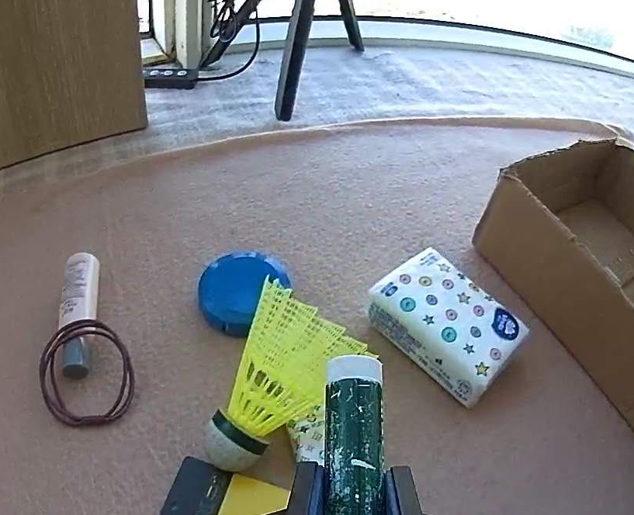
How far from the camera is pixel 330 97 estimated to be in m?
0.436

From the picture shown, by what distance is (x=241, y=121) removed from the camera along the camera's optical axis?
0.389 m

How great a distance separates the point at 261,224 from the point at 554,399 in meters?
0.205

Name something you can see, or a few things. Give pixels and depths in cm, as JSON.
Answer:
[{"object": "green glue-stick tube", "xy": [352, 470], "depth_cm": 10.7}]

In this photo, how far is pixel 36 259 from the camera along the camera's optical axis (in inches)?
10.53

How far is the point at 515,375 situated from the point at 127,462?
0.680 feet

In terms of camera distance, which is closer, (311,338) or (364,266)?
(311,338)

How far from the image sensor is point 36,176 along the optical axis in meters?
0.326

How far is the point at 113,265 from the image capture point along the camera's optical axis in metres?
0.268

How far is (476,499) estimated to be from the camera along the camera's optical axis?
0.193 metres

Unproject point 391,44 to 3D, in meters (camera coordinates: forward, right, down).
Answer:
(0.549, 0.086, -0.269)

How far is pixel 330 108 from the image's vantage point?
42.1 cm

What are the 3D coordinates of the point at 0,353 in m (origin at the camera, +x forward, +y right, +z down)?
(0.220, -0.177, 0.043)

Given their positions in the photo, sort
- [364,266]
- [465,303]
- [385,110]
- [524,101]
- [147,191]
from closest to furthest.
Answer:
[465,303], [364,266], [147,191], [385,110], [524,101]

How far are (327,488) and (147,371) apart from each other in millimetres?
145

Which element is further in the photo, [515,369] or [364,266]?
[364,266]

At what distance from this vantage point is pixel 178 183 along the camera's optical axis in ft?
1.060

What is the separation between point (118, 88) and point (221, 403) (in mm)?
268
